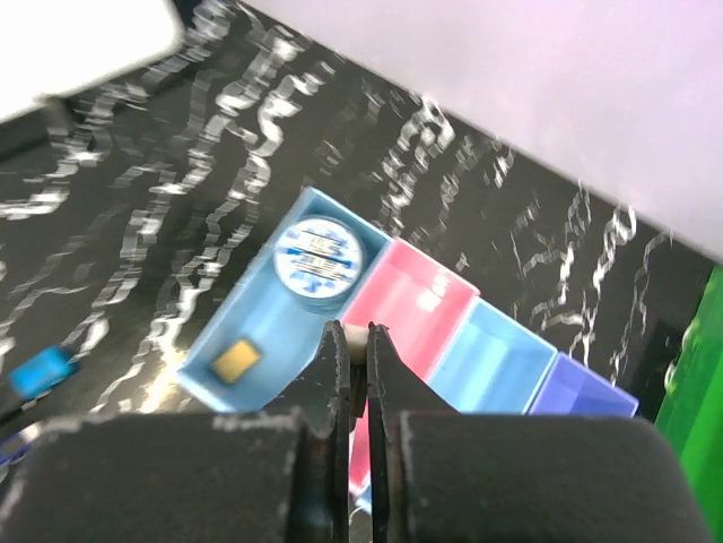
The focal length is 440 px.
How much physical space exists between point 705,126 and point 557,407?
0.25m

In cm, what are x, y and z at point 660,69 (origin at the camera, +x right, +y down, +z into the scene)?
(19.6, -13.8, 29.2)

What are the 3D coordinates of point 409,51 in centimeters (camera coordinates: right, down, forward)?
(3.9, -19.9, 39.0)

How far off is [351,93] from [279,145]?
0.09m

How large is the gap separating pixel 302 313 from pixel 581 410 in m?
0.26

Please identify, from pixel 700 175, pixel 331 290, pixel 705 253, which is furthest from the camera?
pixel 705 253

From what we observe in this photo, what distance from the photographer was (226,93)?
0.42 meters

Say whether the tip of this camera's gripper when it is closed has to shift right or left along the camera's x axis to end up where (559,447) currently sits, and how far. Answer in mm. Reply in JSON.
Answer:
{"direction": "right", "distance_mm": 16}

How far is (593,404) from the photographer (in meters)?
0.37

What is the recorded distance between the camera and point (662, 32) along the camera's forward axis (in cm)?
27.0

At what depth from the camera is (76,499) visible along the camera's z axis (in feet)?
0.10

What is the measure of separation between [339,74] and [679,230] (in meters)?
0.37

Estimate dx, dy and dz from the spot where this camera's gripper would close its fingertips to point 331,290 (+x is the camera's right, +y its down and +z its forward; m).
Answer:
(-0.023, -0.010, 0.166)

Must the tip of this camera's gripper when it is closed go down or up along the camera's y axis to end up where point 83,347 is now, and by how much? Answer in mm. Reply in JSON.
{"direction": "down", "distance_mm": 40}

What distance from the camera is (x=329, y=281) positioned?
1.038 feet

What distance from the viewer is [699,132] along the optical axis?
32.2 cm

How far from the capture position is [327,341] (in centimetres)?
12.4

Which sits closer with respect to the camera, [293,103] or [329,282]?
[329,282]

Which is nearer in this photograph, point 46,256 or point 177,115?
point 46,256

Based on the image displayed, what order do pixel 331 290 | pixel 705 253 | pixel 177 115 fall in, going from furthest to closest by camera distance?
pixel 705 253
pixel 177 115
pixel 331 290

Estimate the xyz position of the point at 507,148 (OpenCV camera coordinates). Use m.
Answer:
(0.140, -0.126, 0.436)

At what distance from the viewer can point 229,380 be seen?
1.170 ft

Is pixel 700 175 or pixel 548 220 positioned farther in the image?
pixel 548 220

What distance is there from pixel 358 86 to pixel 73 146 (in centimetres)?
26.6

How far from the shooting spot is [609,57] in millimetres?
302

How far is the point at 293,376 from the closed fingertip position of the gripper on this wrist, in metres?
0.24

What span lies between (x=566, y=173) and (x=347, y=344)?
1.283ft
